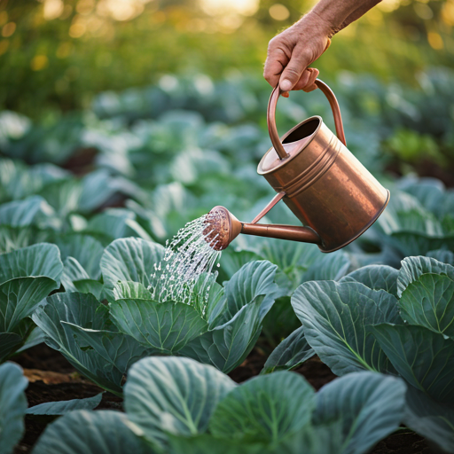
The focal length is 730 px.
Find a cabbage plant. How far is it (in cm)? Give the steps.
Pixel: (152, 318)
Edges: (35, 322), (269, 309)
Size in pixels = sqrt((269 - 35)^2 + (322 - 309)^2) = 234 px
Actual size: about 35.6 cm
Distance from the camera = focal length * actual size / size in pixels = 730 * 35.6 / 234 = 111.1 cm
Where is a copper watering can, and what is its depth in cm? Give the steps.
Pixel: (310, 185)
Edges: (213, 246), (356, 159)
Size in pixels = sqrt((356 - 213)^2 + (246 - 159)^2) = 167 px
Actual size: about 26.0 cm
Distance from the camera = focal length * actual size / size in pixels = 730 * 26.0 / 167 = 113.7 cm
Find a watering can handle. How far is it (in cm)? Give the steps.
Pixel: (273, 116)
Edges: (268, 126), (338, 107)
Size in pixels = sqrt((338 - 268)^2 + (126 - 107)^2) = 73 px
Actual size: about 11.0 cm
Distance from the camera = focal length * actual size / size in pixels = 730 * 11.0 / 73 = 110.0 cm
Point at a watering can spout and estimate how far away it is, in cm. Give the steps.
Pixel: (234, 227)
Edges: (207, 226), (319, 237)
Size in pixels = sqrt((319 - 207)^2 + (237 - 226)^2) = 113 px
Actual size: about 16.3 cm
Distance from the camera = focal length * actual size / size in pixels = 730 * 16.3 / 113 = 105.3 cm
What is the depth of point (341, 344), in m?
1.068
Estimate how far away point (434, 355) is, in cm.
100.0
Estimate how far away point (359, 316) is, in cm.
107.6
